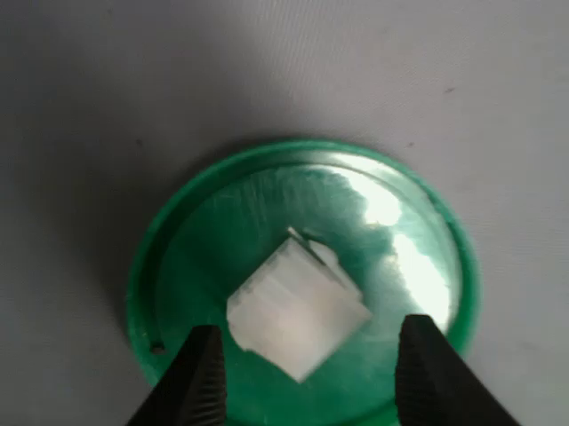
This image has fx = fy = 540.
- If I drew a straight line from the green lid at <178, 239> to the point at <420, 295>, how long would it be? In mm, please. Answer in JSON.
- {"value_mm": 65}
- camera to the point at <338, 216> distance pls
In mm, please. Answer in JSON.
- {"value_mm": 136}
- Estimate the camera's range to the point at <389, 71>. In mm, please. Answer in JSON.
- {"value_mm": 126}
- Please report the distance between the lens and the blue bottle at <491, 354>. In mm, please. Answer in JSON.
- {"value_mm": null}
